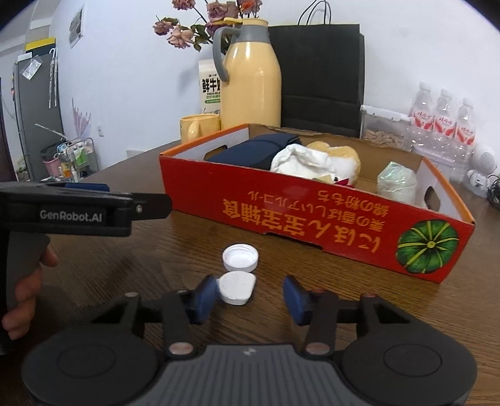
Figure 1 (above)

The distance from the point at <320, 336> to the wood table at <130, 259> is 7.7 inches.
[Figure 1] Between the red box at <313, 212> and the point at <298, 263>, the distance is 1.8 inches.
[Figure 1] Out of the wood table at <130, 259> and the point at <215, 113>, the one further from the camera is the point at <215, 113>.
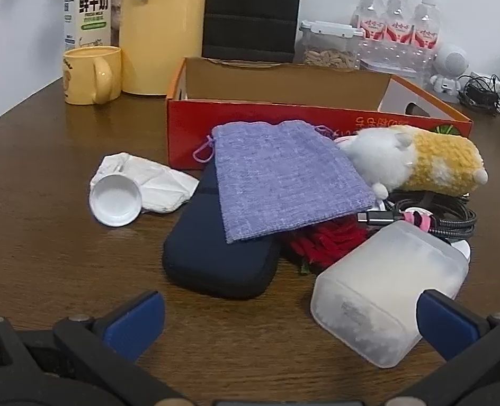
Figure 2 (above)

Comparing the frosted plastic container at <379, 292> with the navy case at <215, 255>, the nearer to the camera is the frosted plastic container.
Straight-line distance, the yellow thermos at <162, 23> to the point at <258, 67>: 6.5 inches.
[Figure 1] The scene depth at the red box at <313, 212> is 7.5 inches.
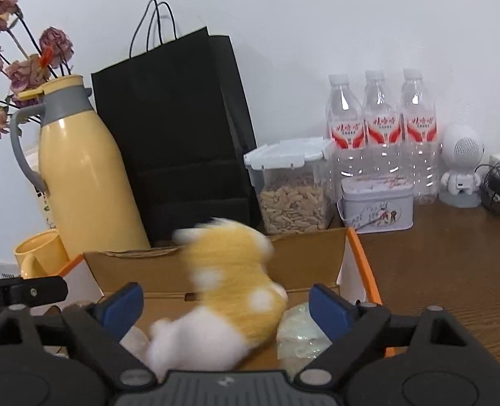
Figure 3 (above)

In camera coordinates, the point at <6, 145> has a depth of 28.4 inches.
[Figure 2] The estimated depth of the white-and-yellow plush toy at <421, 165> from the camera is 12.1 inches.
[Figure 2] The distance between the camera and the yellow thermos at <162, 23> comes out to 21.4 inches.
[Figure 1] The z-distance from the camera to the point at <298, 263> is 7.9 inches.
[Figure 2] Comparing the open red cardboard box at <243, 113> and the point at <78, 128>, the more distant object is the point at <78, 128>.
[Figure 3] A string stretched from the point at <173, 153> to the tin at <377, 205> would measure 12.6 inches.
